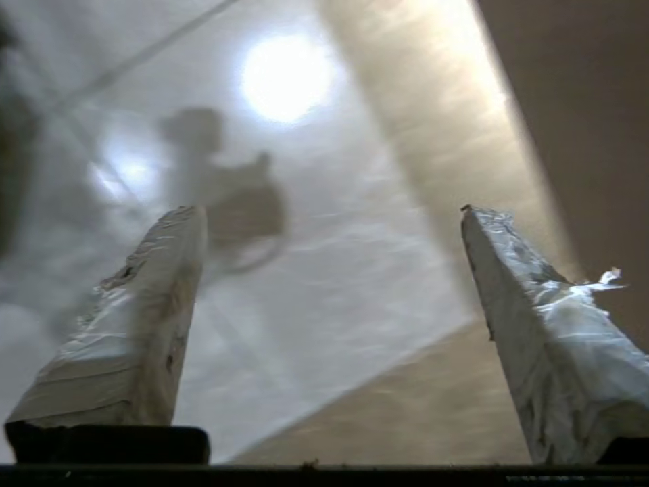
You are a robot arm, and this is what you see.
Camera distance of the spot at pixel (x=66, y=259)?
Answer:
Around 56.0 centimetres
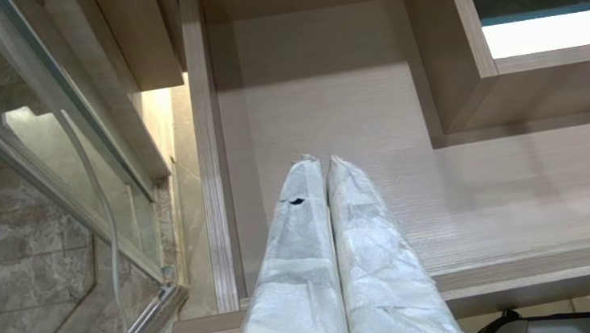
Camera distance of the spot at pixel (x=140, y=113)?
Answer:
Around 64.2 centimetres
